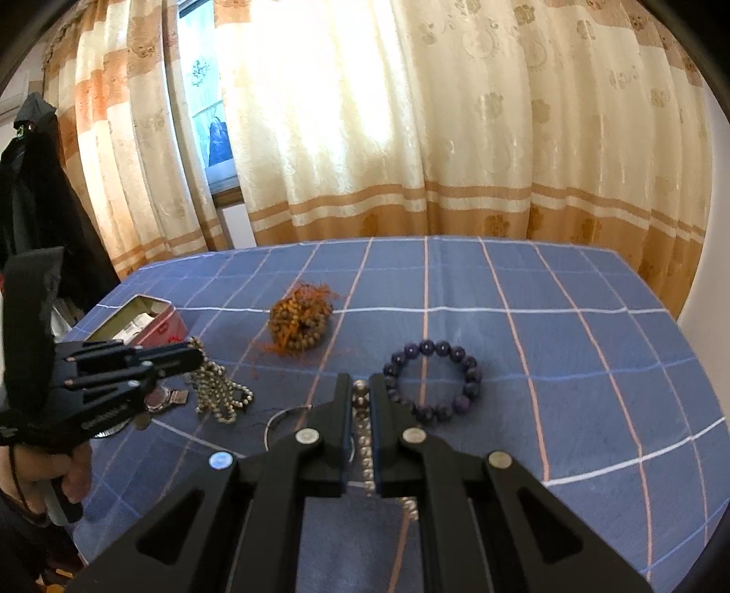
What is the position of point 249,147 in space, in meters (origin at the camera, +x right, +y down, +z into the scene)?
(-0.318, -0.492, 0.689)

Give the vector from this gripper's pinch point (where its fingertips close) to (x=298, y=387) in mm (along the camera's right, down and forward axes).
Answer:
(-50, 29, 102)

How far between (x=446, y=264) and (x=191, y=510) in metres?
0.37

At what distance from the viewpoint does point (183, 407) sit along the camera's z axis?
0.22 m

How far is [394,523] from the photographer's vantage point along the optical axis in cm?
12.9

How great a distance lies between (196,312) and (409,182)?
60.2 centimetres

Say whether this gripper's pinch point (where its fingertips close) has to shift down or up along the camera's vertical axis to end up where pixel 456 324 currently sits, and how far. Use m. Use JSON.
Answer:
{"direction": "up", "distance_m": 0.024}

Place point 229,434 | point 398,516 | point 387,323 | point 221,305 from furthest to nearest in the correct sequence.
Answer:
point 221,305 > point 387,323 > point 229,434 > point 398,516

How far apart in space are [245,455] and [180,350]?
9.2 centimetres

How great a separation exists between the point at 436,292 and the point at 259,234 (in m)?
0.70

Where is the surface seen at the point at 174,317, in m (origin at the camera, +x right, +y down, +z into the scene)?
(-0.232, 0.008, 0.303)

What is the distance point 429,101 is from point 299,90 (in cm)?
34.6

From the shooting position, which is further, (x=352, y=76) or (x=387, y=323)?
(x=352, y=76)

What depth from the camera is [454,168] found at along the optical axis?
2.092 ft

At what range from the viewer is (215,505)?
4.3cm

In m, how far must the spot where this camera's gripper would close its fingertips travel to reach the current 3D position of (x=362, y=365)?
0.11

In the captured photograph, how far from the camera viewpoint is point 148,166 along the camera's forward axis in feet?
2.21

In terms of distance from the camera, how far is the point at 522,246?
0.38 metres

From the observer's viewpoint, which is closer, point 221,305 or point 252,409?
point 252,409

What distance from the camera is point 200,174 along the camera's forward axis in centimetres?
79.1

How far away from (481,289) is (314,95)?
2.163 ft

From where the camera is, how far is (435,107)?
56.0 cm

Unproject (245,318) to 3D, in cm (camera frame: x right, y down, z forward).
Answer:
(-13.9, 0.9, 33.1)

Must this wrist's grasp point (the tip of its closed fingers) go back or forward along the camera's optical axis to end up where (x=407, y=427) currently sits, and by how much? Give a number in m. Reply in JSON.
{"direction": "back", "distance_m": 0.051}

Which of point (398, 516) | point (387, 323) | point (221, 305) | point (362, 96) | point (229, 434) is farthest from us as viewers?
point (362, 96)

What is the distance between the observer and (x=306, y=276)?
39.6cm

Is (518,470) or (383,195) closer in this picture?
(518,470)
